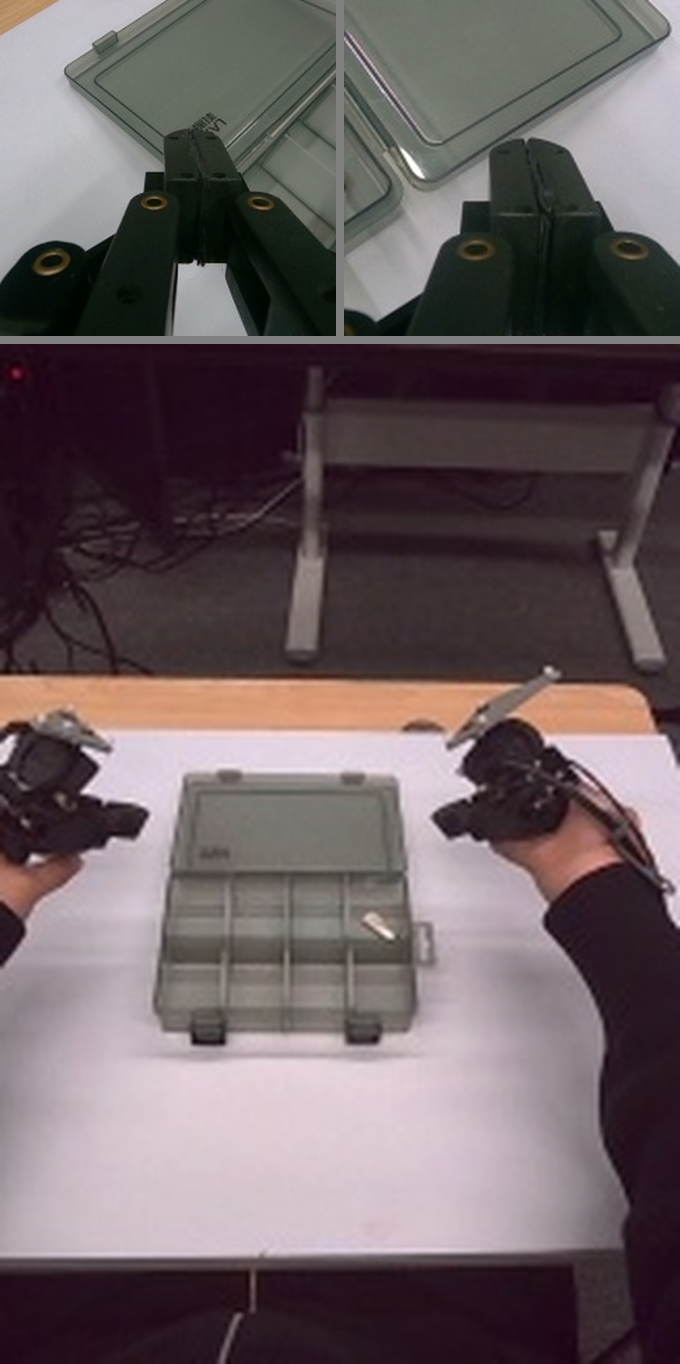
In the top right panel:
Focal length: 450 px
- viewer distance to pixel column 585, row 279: 3.1 in.
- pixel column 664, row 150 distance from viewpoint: 7.8 in.
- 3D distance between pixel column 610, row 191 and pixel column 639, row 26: 3.2 in.
